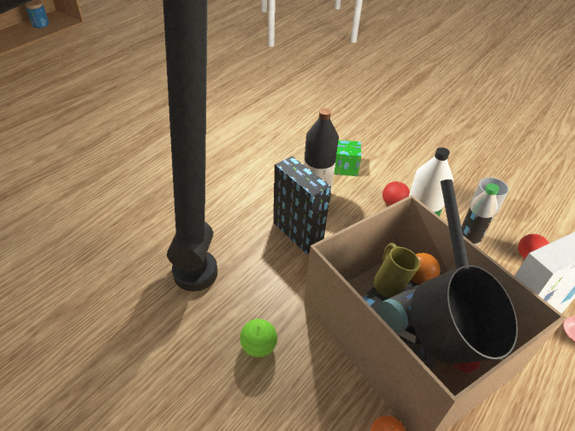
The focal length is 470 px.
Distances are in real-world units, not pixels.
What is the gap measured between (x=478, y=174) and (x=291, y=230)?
675 millimetres

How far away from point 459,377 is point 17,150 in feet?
4.970

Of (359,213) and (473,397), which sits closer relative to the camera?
(473,397)

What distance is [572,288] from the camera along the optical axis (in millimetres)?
1048

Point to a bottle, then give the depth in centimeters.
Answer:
(480,215), 124.6 centimeters

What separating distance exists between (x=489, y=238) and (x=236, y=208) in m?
0.721

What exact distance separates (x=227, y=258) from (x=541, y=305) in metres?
0.730

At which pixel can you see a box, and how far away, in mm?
[300, 203], 1191 mm

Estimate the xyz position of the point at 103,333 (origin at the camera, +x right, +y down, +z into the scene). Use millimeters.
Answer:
(-438, 282, 1091)

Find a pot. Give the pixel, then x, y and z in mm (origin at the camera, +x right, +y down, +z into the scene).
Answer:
(469, 305), at (370, 184, 989)

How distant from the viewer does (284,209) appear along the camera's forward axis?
127.4 cm

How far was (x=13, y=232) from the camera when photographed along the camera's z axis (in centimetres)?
130.2

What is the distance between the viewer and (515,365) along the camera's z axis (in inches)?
37.29

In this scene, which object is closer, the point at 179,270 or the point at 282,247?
the point at 179,270

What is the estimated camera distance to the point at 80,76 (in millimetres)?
1917

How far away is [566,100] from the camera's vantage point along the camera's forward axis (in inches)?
73.90

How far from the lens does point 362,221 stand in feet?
3.537

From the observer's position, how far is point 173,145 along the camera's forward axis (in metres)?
0.892

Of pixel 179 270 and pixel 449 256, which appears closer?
pixel 449 256

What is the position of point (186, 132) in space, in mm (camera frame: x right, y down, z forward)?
(-185, -154, 855)
